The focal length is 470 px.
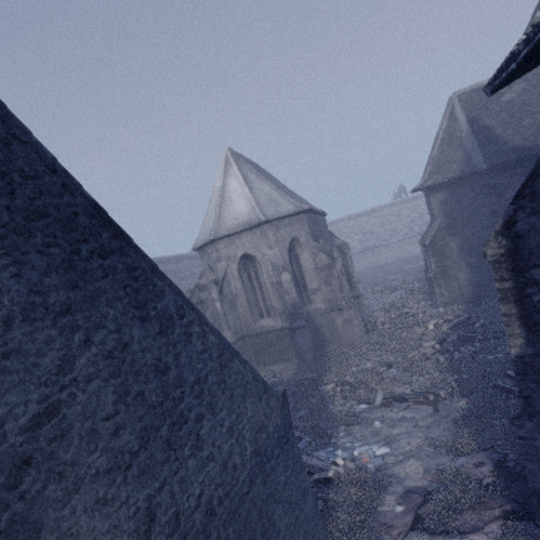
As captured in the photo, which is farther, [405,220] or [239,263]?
[405,220]

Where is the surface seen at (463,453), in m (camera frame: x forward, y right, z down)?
(11.59, 4.42, 4.34)

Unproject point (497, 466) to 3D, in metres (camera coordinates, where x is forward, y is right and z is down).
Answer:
(10.07, 4.49, 4.01)

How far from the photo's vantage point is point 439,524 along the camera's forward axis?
8741mm

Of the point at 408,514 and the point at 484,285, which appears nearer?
the point at 408,514

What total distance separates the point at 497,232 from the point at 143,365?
5.60 meters

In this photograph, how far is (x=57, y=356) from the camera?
3769mm

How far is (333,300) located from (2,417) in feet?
74.8

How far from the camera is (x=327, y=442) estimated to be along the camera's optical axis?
44.7ft

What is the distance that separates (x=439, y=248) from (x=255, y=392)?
23656 millimetres

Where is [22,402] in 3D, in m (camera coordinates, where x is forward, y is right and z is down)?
(3.30, -1.88, 1.01)

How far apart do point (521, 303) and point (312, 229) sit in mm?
19111

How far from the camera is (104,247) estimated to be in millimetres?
4879

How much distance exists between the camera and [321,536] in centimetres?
869

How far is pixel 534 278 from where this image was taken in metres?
7.41

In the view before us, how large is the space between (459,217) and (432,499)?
68.4ft

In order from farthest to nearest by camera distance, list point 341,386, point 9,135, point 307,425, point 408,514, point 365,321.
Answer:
point 365,321
point 341,386
point 307,425
point 408,514
point 9,135

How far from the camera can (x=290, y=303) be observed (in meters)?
23.0

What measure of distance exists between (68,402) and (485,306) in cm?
2528

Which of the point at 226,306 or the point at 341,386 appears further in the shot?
the point at 226,306

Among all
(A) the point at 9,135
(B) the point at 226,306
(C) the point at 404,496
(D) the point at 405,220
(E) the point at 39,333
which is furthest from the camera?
(D) the point at 405,220

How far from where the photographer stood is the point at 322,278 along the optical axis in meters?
25.4

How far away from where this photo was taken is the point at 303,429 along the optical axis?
15.6 meters
